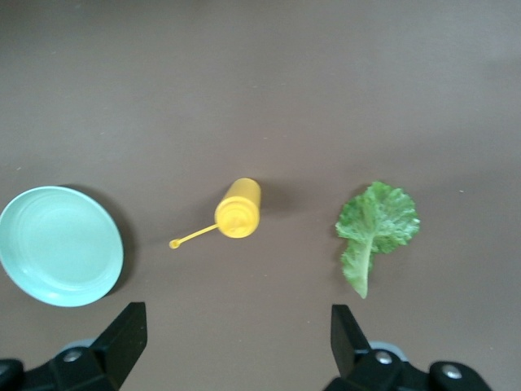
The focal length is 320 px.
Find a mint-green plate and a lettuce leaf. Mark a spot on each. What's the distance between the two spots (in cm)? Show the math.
Mint-green plate: pixel (60, 240), depth ~ 50.4 cm
Lettuce leaf: pixel (378, 221), depth ~ 46.7 cm
Gap in the image plane ~ 50.0 cm
Depth gap = 50.4 - 46.7 = 3.7 cm
Distance = sqrt(gap in the image plane**2 + depth gap**2) = sqrt(50.0**2 + 3.7**2) = 50.1 cm
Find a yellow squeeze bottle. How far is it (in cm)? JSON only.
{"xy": [238, 215], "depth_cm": 33.5}
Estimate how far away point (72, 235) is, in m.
0.501
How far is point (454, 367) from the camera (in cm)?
9.6
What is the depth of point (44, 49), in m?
0.448
